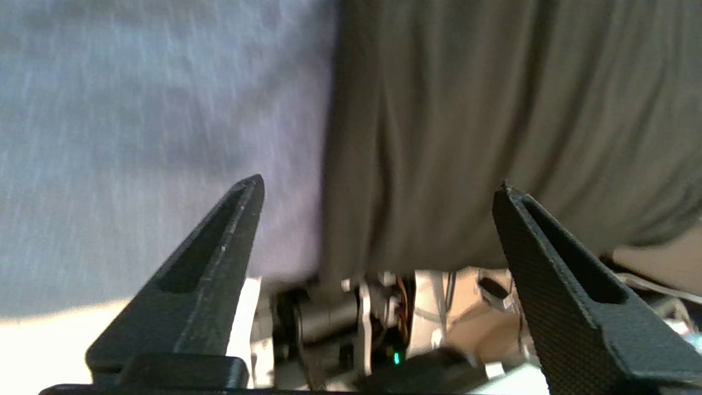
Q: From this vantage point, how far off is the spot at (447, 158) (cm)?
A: It's roughly 18.0 cm from the lens.
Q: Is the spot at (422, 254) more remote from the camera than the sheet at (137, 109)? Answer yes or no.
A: Yes
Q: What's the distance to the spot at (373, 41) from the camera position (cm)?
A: 13.5 cm from the camera.
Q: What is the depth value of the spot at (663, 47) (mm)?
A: It's 229 mm away.
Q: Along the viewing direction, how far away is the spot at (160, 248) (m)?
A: I'd estimate 0.141 m.
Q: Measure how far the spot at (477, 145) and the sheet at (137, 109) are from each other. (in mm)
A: About 152 mm.
